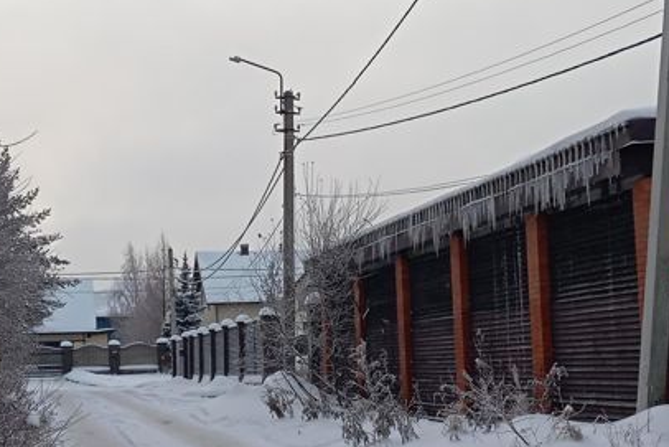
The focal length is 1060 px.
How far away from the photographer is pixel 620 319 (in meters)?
13.3

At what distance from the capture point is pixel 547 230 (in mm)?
15262

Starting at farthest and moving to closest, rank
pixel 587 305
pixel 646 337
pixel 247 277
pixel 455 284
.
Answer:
1. pixel 247 277
2. pixel 455 284
3. pixel 587 305
4. pixel 646 337

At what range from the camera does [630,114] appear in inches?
482

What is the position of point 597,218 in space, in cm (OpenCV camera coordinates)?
(343, -6, 1403)

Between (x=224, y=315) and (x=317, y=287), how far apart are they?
51.7 metres

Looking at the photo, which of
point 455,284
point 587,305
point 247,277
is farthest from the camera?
point 247,277

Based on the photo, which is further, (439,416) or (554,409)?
(439,416)

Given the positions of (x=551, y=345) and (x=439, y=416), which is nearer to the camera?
(x=551, y=345)

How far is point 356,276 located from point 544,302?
316 inches

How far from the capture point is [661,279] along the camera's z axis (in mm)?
10846

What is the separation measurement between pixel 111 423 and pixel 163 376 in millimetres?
33236

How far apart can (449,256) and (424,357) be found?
233 cm

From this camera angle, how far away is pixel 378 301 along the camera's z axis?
23.1 meters

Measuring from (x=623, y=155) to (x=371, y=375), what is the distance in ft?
30.3

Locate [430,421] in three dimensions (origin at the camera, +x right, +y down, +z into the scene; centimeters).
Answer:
(150, 310, 1664)

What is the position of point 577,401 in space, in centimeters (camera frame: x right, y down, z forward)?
(322, 237, 1419)

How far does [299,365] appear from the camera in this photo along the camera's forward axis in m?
21.4

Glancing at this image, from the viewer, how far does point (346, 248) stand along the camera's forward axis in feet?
72.4

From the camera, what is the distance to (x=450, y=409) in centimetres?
1610

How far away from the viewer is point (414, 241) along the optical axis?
19.6 metres

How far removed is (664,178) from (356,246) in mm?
12174
